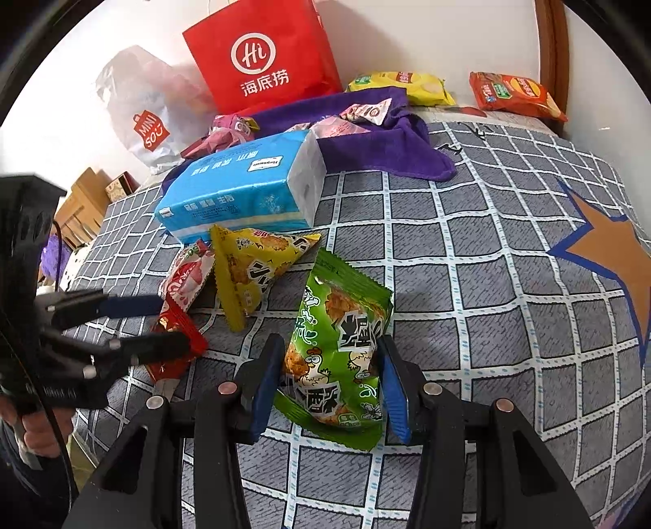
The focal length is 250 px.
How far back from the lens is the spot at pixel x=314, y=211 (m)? 0.207m.
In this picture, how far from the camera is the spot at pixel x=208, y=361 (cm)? 14.8cm.
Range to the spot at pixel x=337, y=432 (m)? 0.099m.
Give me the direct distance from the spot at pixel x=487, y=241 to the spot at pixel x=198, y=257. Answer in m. 0.228m.
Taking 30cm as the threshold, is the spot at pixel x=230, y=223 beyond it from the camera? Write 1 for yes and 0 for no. 0
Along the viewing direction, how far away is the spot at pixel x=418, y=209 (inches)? 7.4in.
